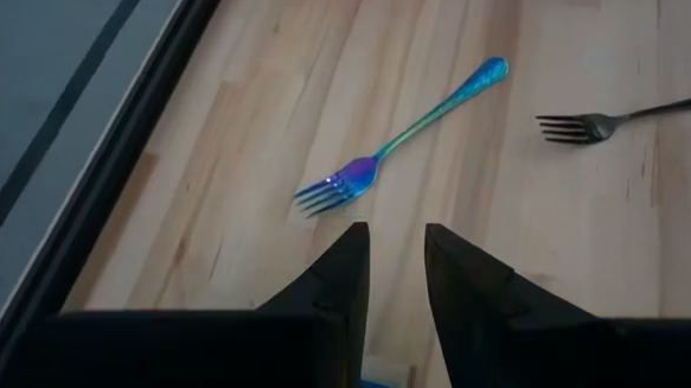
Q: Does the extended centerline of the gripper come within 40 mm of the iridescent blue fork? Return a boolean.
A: true
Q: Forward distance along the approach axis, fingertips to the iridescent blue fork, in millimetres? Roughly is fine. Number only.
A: 189
